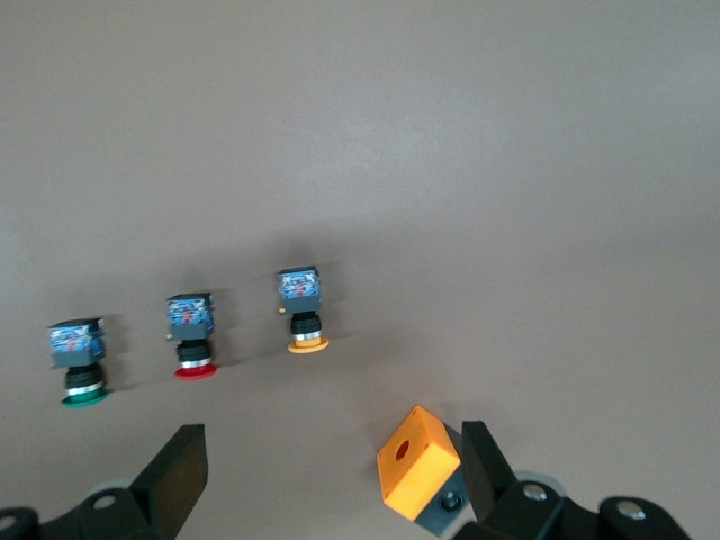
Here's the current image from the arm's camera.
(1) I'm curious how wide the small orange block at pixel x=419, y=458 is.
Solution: ~0.090 m
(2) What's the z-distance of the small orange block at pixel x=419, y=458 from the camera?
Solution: ~0.381 m
